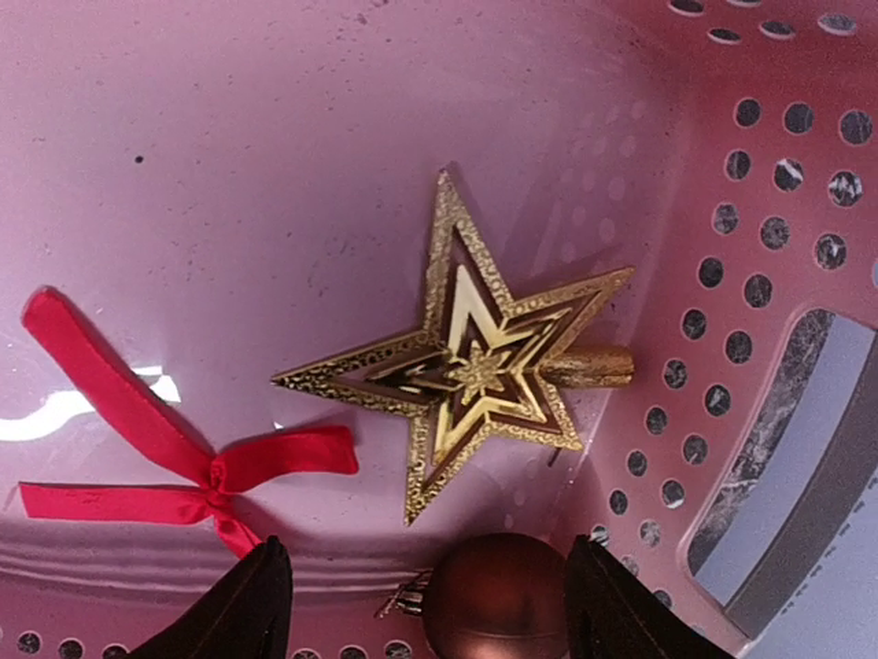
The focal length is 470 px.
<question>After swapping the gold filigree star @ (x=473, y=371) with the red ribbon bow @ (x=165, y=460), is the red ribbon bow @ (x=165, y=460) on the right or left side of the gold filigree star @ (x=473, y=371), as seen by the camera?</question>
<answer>Right</answer>
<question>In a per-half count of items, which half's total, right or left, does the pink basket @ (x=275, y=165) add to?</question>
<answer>Left</answer>
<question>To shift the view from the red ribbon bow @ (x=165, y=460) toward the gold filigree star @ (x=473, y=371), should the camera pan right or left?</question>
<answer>Right</answer>
